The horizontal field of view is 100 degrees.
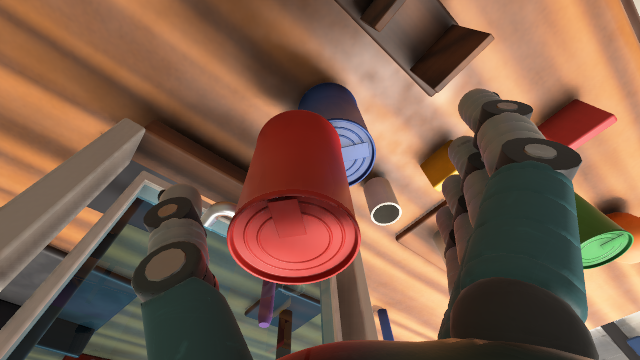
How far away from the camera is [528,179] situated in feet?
0.20

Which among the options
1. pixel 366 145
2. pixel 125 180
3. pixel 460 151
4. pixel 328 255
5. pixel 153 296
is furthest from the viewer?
pixel 125 180

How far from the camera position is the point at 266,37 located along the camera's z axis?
0.853ft

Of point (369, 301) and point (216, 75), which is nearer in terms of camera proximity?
point (216, 75)

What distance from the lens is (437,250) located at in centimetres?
43.6

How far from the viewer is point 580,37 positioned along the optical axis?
0.891ft

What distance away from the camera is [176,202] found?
0.411 feet

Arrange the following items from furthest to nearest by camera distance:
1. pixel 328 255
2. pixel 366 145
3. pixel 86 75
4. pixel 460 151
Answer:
1. pixel 86 75
2. pixel 366 145
3. pixel 328 255
4. pixel 460 151

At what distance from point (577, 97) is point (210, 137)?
0.42m

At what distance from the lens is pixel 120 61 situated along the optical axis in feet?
0.88

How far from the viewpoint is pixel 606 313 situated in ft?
1.99

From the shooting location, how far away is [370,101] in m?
0.30

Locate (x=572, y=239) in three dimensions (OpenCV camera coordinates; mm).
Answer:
(48, 11, 51)

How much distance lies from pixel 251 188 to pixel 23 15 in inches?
11.67

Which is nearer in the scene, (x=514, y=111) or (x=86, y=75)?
(x=514, y=111)

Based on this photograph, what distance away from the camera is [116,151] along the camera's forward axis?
0.22 metres

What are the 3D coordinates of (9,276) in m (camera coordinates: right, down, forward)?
(-0.185, 0.058, 0.162)

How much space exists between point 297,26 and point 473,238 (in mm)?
258

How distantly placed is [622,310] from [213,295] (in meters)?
0.91

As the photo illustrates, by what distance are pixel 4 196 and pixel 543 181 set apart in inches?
21.59

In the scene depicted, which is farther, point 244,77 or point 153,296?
point 244,77

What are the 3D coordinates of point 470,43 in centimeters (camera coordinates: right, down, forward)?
(11.8, -10.7, 21.2)
